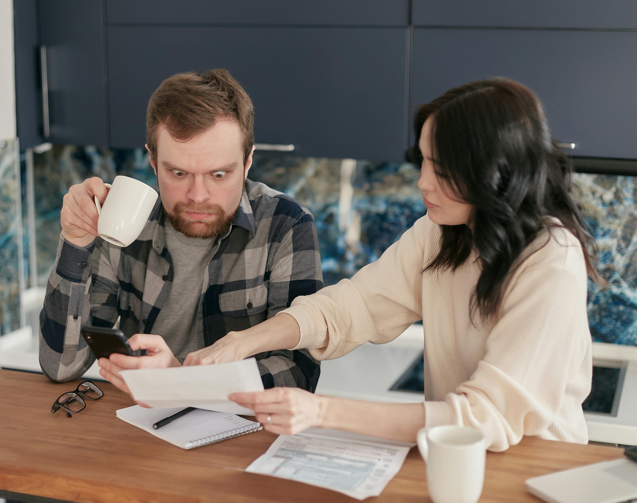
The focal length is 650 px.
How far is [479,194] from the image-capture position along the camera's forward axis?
1.13 m

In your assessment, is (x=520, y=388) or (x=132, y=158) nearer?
(x=520, y=388)

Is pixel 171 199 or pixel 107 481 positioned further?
pixel 171 199

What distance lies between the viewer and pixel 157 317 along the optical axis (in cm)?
169

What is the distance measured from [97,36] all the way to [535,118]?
1810 mm

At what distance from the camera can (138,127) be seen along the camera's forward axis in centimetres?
238

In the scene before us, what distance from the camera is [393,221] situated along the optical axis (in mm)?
2658

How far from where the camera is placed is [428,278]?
1390 mm

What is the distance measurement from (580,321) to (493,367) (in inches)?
7.0

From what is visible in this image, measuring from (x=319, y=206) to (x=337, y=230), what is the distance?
124mm

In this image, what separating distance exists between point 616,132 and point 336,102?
892 mm

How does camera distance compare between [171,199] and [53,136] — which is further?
[53,136]

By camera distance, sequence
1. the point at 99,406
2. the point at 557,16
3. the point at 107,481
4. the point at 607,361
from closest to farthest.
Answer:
the point at 107,481
the point at 99,406
the point at 557,16
the point at 607,361

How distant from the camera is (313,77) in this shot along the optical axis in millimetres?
2211

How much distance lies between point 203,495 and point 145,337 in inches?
14.3

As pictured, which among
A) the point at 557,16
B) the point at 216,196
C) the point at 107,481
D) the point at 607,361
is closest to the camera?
the point at 107,481

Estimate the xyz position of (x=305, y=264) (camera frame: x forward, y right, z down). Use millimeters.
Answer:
(1630, -33, 33)

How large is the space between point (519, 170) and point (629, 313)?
158cm

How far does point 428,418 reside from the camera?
3.51ft

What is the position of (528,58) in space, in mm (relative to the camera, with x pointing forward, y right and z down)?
(2031, 658, -603)

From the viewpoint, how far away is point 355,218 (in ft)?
8.86

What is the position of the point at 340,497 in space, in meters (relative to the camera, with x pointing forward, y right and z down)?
(0.95, 0.03, 0.36)

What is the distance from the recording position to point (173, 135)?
59.9 inches
